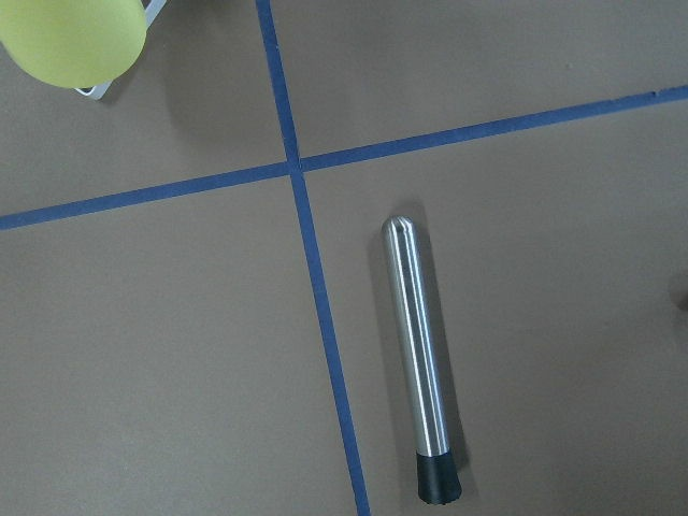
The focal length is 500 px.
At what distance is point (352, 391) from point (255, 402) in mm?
73

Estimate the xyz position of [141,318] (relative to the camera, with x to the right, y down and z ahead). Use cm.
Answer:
(-14.9, 4.2, 36.7)

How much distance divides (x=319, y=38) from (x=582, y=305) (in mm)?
272

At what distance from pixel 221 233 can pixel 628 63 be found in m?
0.316

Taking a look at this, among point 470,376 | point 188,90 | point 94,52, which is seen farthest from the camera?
point 470,376

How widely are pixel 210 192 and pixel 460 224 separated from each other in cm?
18.3

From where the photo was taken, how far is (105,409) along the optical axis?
0.373m

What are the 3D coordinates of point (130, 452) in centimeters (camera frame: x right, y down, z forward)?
(-16.1, 14.4, 37.6)

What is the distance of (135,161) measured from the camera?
35.7 cm

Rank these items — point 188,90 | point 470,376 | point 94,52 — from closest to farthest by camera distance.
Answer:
point 94,52 → point 188,90 → point 470,376

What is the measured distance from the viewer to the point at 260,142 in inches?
14.06

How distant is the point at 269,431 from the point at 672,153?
36.1 centimetres

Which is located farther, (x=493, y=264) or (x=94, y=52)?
(x=493, y=264)

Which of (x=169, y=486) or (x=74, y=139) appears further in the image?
(x=169, y=486)

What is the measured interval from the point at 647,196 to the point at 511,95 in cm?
12.5

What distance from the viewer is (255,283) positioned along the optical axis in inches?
14.43

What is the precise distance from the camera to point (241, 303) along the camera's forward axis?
1.206 feet

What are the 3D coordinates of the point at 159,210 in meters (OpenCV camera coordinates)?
(-0.133, -0.037, 0.360)

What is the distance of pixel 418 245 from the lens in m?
0.366

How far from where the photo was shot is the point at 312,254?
14.39 inches

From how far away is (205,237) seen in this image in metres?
0.363

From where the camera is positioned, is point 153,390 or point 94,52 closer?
point 94,52

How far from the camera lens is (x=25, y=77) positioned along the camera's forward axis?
35.0 centimetres
